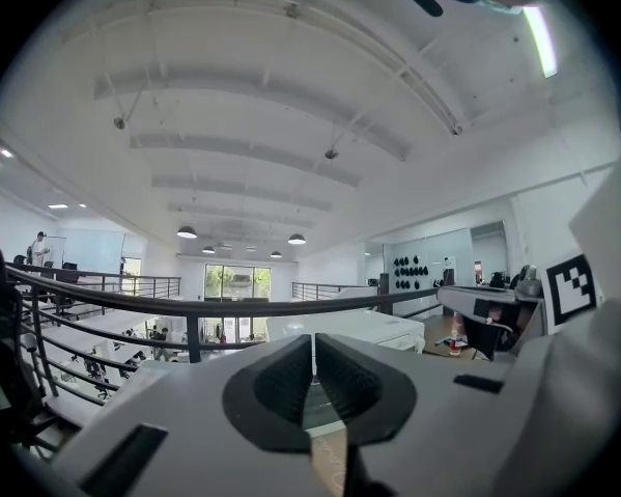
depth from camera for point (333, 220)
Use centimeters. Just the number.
470.6
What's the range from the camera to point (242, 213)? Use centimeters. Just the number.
462.4
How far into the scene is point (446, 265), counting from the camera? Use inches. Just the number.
124.4
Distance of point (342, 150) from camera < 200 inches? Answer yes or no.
yes
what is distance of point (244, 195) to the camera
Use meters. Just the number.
3.813
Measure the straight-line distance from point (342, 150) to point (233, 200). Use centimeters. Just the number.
314.4
